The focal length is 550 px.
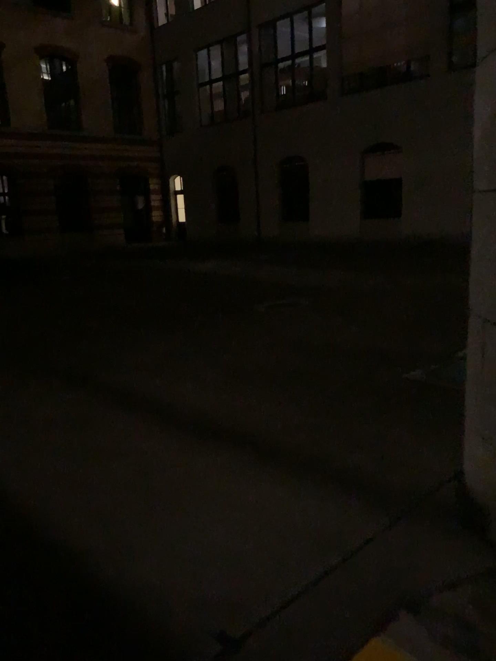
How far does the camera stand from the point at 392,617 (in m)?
1.93

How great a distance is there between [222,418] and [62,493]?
1.29m

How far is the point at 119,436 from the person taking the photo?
377 cm

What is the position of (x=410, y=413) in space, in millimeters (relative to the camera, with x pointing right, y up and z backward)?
(1116, -612, -3744)

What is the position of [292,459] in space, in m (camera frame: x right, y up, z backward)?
(0.26, -0.80, -3.22)

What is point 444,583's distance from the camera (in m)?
2.08

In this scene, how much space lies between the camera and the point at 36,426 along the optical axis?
13.4ft

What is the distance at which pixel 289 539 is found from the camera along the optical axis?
7.95 ft

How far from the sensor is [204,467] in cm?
320

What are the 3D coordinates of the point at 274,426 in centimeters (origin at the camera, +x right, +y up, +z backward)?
(18, -70, -376)

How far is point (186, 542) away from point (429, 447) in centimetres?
156

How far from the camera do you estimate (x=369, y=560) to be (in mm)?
2238

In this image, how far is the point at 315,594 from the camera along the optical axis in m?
2.07

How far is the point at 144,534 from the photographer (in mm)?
2547
